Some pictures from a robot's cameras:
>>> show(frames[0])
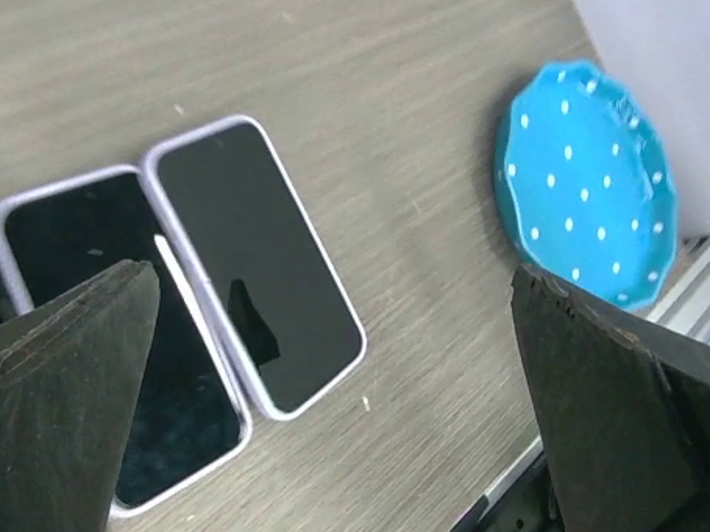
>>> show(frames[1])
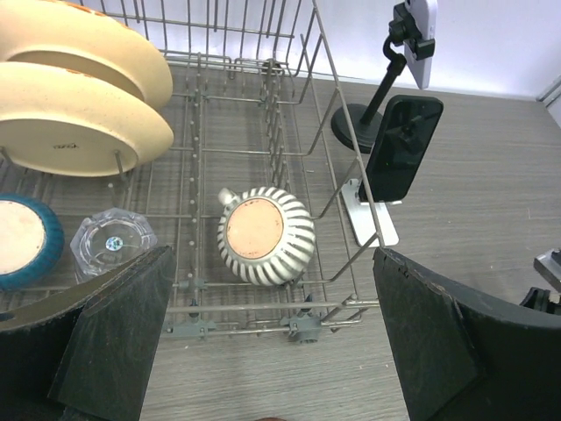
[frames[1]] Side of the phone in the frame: right.
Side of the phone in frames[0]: left.
